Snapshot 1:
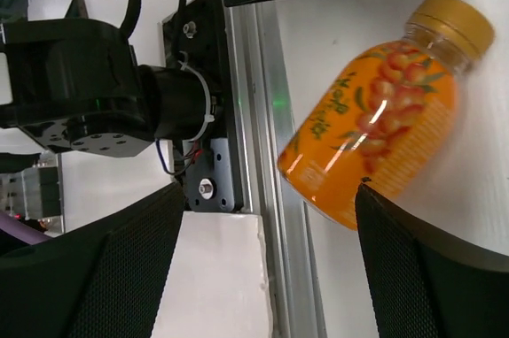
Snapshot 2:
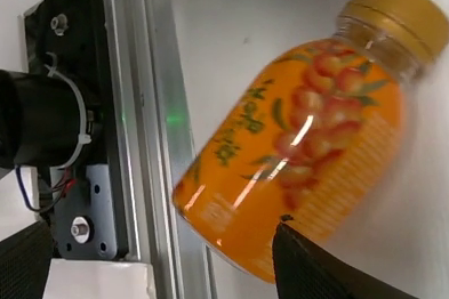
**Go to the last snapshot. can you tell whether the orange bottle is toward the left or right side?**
right

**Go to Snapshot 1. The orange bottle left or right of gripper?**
right

